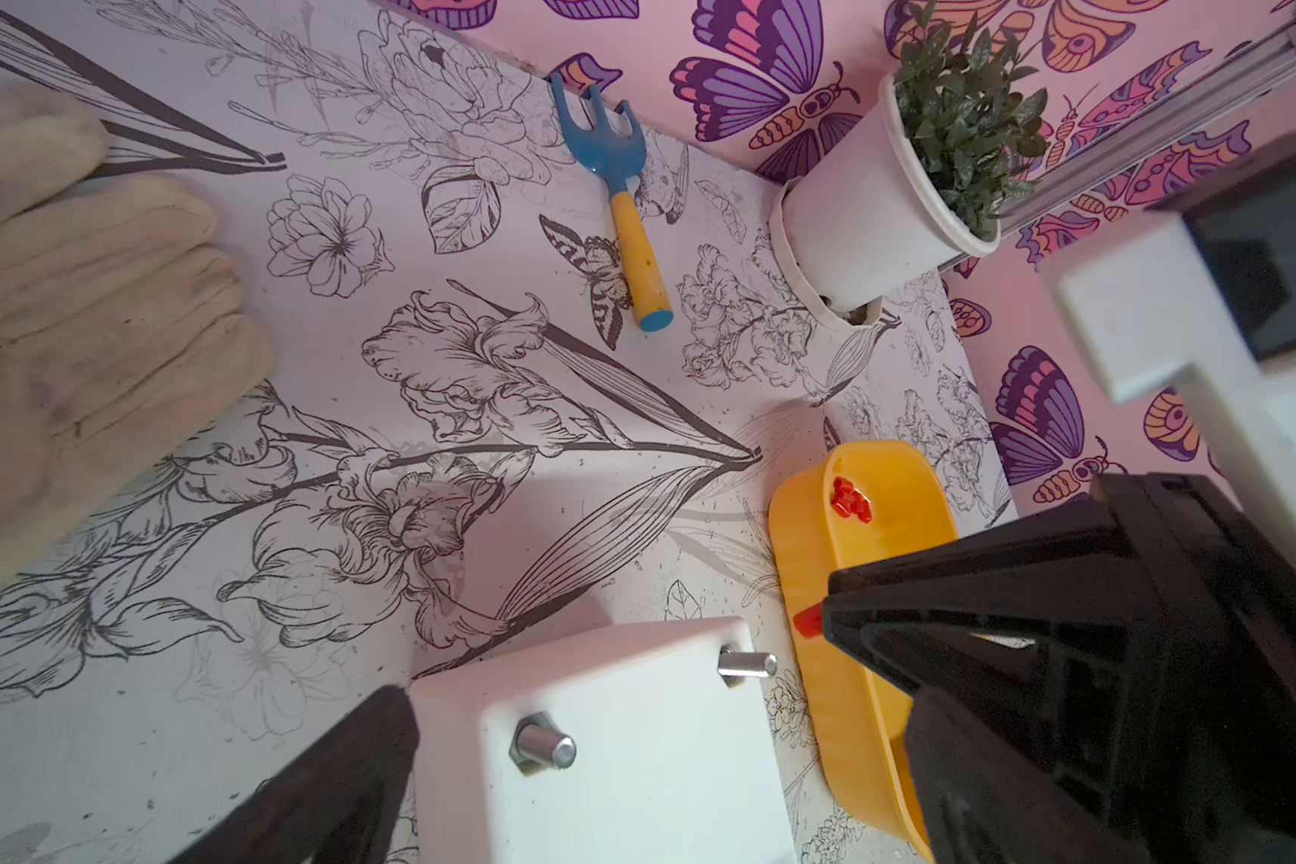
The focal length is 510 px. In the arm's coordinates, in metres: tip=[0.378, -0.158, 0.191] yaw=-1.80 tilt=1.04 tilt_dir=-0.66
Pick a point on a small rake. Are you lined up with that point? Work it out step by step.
Small rake: at (619, 192)
Spot straight below the gripper: (525, 704)
Offset right in the picture ≈ 0.069 m
Offset up in the picture ≈ 0.317 m
Picture right, in the arm's axes = (cos(yaw), sin(yaw)) = (cos(-1.80), sin(-1.80)) = (-0.227, -0.974)
Picture up, in the arm's axes = (-sin(yaw), cos(yaw)) = (0.974, -0.227)
Move = offset right * picture right + offset up * picture up = 0.069 * (-0.227, -0.974) + 0.317 * (0.974, -0.227) = (0.293, -0.139) m
Goal = tip + move = (0.378, -0.158) + (0.293, -0.139) = (0.671, -0.297) m
Length of the move = sqrt(0.293^2 + (-0.139)^2) = 0.324 m
Lined up (within 0.02 m)? 0.324 >= 0.02, so no
